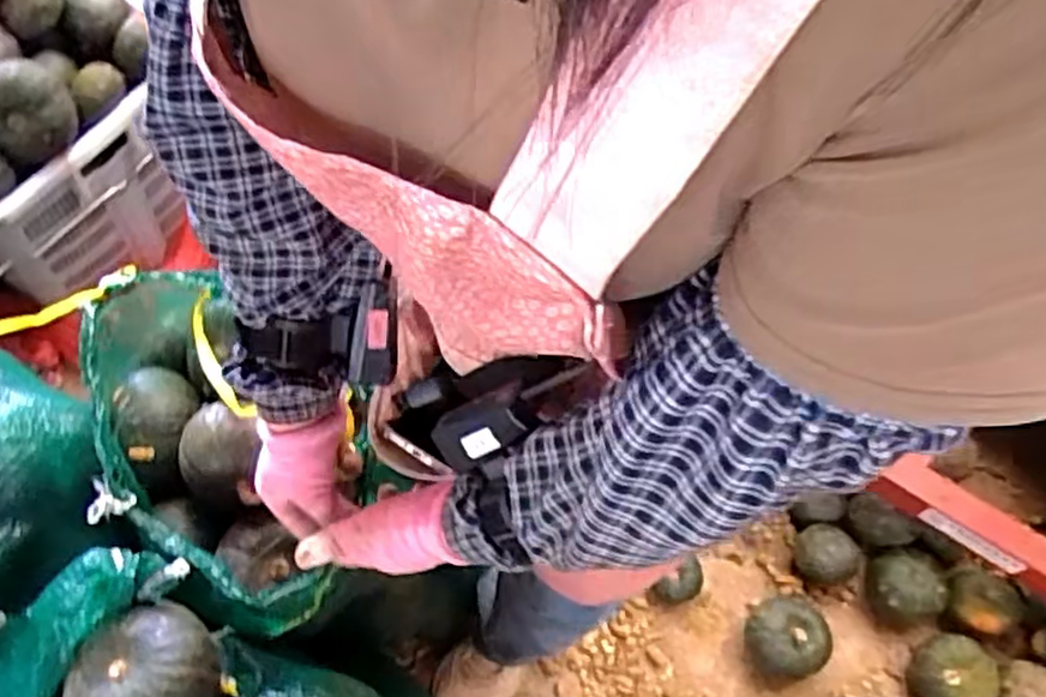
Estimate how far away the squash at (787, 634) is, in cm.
117.3
